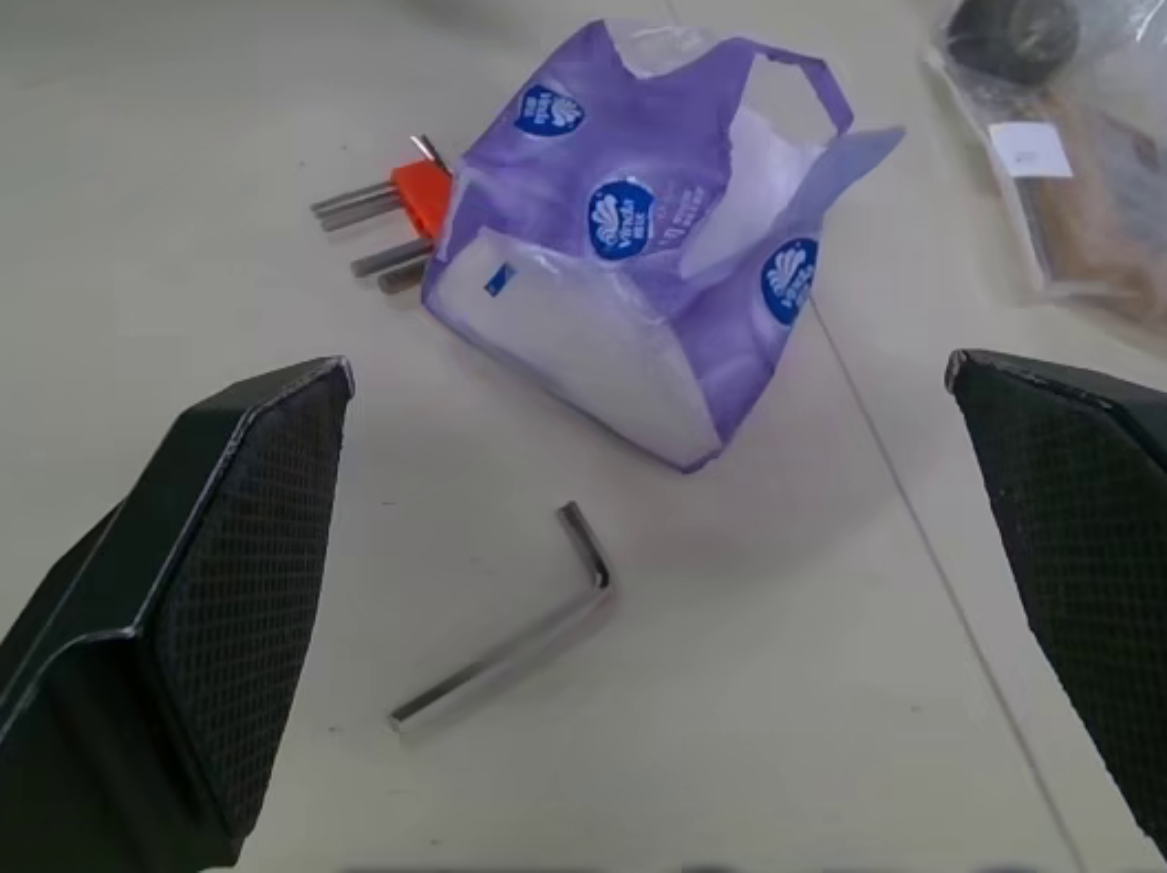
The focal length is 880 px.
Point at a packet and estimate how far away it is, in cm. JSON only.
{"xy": [651, 267], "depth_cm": 21.8}
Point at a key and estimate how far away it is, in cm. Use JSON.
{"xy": [508, 649], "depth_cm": 20.4}
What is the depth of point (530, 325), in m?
0.228
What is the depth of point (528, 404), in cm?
24.6
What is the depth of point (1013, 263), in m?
0.384
